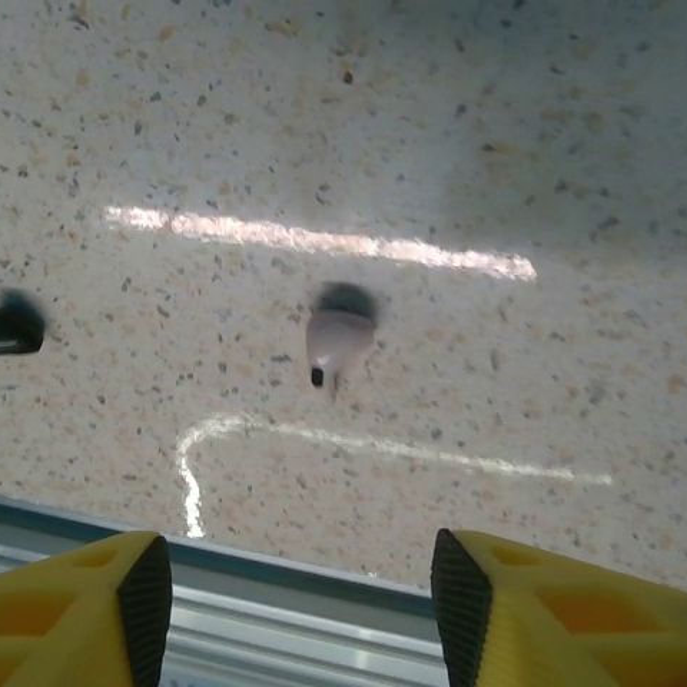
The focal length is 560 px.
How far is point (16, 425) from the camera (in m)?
0.196
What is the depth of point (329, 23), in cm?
10.0
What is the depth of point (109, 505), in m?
0.215
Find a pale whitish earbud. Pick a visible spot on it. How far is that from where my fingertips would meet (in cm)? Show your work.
Where the fingertips would meet: pixel (300, 557), depth ≈ 9.3 cm
Pale whitish earbud: pixel (339, 337), depth ≈ 13.0 cm
Ahead = object depth - fingertip depth = 13.0 - 9.3 = 3.7 cm
Right of the fingertips ≈ 1.0 cm
Down from the fingertips ≈ -3.7 cm
Straight-line distance = √(ahead² + right² + down²) = √(3.7² + 1.0² + (-3.7)²) = 5.3 cm
